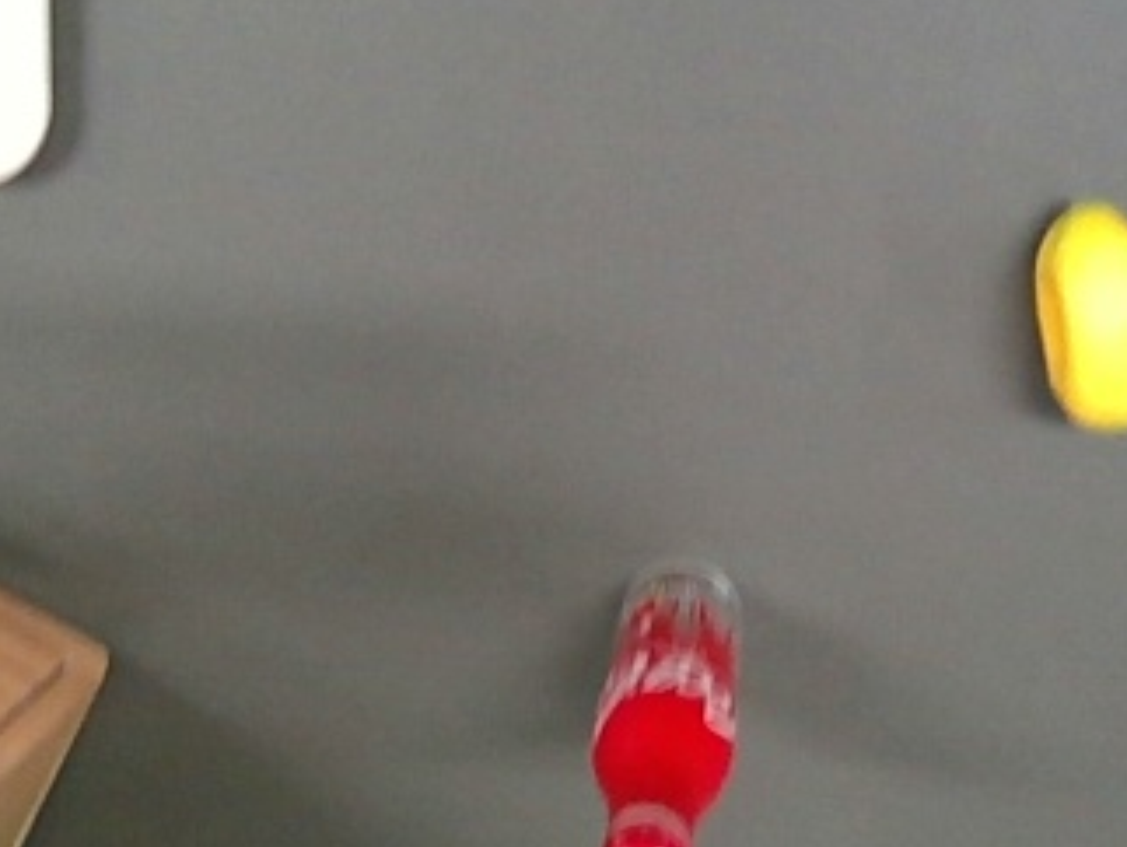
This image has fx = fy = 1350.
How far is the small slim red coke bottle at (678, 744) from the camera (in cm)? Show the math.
True size: about 5.1 cm
Edges: (595, 728), (732, 755)
Size in pixels = sqrt((732 - 595)^2 + (755 - 728)^2) = 140 px
Distance = focal length * true size / size in pixels = 1350 * 5.1 / 140 = 49.2 cm
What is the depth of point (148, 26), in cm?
52.0
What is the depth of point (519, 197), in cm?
53.6
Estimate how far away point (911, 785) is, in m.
0.618
